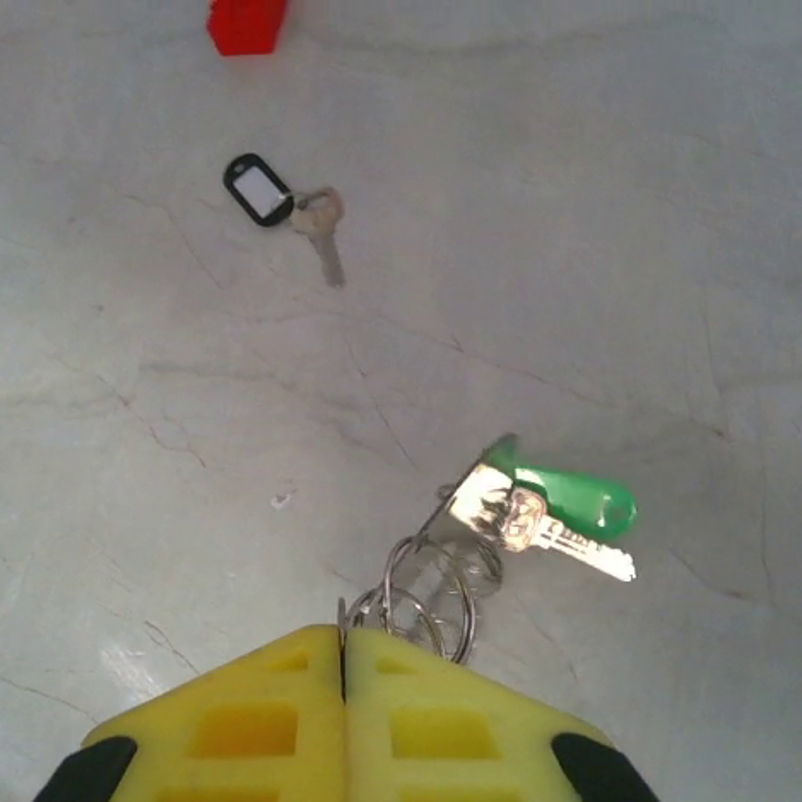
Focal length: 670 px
To start with the leftmost of the two items in the image, which should the arm pick up, the green-headed key @ [565, 505] or the small red block @ [245, 26]?
Answer:
The small red block
Coming at the green-headed key @ [565, 505] from the side opposite the black-headed key @ [283, 194]: is that the left or right in the camera image?
Answer:
Right
If the green-headed key @ [565, 505] were perfectly sharp in this shot, would any blur on the small red block @ [245, 26] come from it being in front of the focus or behind the focus?
Answer:
Behind the focus
Suppose another picture is butted against this photo's right edge. Is the small red block @ [245, 26] nearer that shared border than the opposite edge?
Answer:
No
Using screen coordinates where y increases downward, is the dy needed to move a cursor from the green-headed key @ [565, 505] to the black-headed key @ [283, 194] negative or positive?
Answer:
Negative
Subtracting the camera distance of the small red block @ [245, 26] from that of the green-headed key @ [565, 505], is the result negative or positive?
Answer:
Negative
